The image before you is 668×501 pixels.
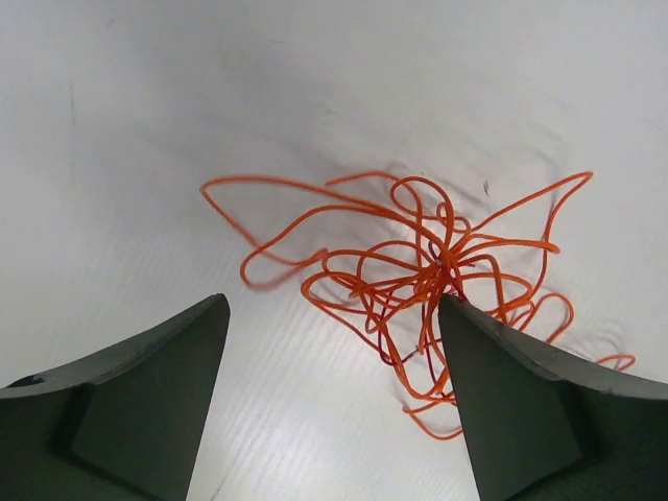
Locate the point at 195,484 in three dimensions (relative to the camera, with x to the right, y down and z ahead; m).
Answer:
(-0.074, 0.131, 0.239)

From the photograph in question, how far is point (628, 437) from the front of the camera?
51mm

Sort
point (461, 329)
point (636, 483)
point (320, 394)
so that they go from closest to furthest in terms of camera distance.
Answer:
point (636, 483), point (461, 329), point (320, 394)

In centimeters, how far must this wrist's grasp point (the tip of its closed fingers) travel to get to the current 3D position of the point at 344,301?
5.7

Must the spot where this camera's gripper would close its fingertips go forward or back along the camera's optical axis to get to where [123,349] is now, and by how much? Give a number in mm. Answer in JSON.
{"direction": "back", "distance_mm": 54}

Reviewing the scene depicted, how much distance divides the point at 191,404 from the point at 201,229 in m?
0.095

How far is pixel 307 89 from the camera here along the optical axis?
0.571 ft

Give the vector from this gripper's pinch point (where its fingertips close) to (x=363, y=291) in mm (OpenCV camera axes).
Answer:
(22, -2, 55)

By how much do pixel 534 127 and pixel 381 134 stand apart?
74 mm

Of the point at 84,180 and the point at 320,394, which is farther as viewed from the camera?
the point at 320,394

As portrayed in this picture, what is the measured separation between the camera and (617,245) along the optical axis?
0.208m

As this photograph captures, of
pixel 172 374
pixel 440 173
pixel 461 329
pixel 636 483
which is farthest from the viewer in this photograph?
pixel 440 173

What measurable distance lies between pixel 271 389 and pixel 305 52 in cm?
16.6

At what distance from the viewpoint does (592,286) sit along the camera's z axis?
21.4 cm

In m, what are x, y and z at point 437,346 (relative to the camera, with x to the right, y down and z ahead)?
(0.062, 0.045, 0.218)

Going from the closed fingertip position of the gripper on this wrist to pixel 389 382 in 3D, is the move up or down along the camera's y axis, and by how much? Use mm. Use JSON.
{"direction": "down", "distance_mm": 49}

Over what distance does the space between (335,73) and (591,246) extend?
158 mm

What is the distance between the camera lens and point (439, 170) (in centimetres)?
18.9

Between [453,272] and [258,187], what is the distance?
0.345ft

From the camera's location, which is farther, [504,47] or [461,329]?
[504,47]

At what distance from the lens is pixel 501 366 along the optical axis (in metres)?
0.092

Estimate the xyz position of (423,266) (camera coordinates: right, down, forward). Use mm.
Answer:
(50, 2, 202)

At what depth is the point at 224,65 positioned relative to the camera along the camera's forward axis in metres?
0.169

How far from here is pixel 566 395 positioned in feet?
0.216

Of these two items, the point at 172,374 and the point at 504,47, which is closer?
the point at 172,374

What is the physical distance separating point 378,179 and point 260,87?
6.5 cm

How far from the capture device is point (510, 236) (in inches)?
7.94
